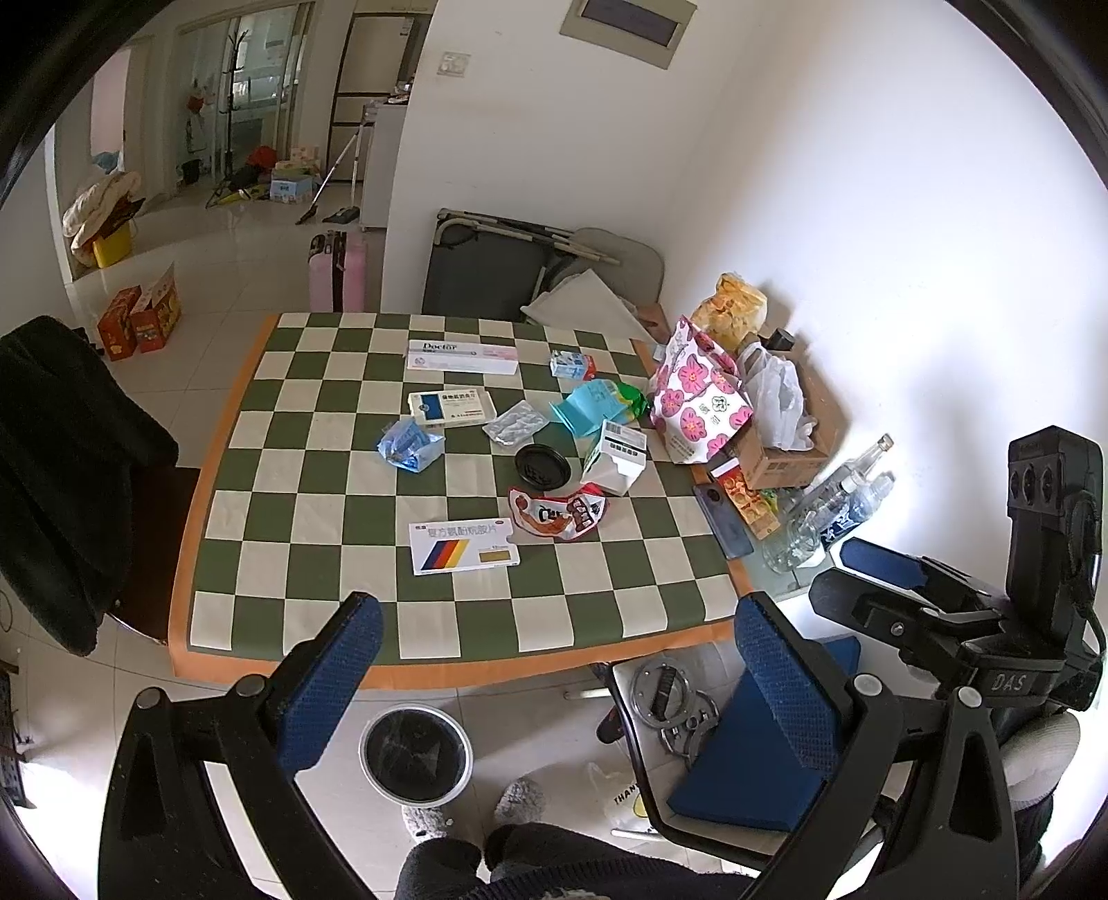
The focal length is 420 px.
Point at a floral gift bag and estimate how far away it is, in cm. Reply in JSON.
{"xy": [699, 401], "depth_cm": 73.6}
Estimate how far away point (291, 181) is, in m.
2.367
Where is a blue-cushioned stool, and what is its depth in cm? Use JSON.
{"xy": [747, 769], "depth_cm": 60.8}
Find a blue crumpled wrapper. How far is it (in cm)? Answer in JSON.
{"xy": [408, 444], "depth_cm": 62.5}
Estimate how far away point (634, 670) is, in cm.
83.3
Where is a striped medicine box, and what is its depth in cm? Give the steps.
Position in the image: (464, 547)
Opposite edges: (411, 549), (511, 540)
Size in the image = √((511 − 411)² + (549 − 540)²) = 100 px
Actual size ≈ 14.5 cm
Distance from the camera = focal length × actual size ÷ size in the image = 420 × 14.5 ÷ 100 = 60.9 cm
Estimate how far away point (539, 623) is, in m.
0.548
